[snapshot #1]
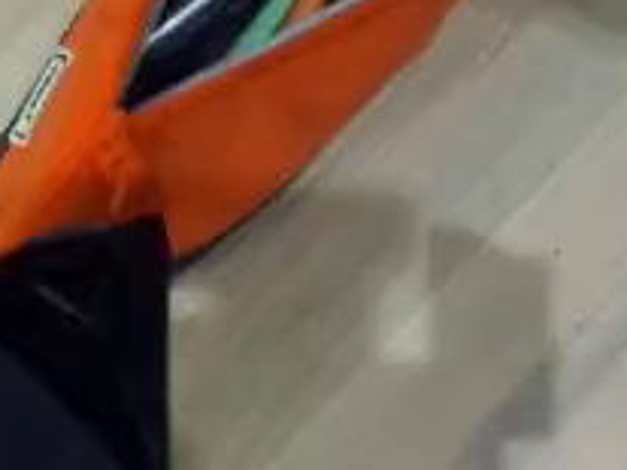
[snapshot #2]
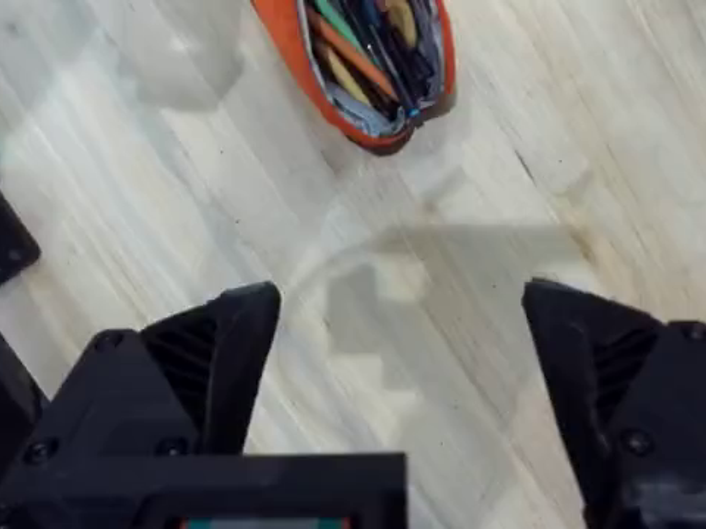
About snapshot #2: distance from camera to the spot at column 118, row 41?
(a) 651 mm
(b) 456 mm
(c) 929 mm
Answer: b
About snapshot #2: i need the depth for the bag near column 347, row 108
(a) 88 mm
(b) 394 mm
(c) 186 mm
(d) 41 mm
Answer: b
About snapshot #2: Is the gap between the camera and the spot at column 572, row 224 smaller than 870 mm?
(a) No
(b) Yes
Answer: b
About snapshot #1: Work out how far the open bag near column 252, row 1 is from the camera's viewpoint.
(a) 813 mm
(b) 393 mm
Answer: b
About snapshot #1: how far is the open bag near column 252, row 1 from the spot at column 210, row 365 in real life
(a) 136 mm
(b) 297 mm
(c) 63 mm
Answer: a
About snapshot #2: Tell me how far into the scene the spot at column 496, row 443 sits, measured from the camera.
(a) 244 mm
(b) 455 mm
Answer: b
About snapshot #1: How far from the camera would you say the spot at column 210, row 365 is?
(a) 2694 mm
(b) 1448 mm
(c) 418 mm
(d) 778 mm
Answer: c
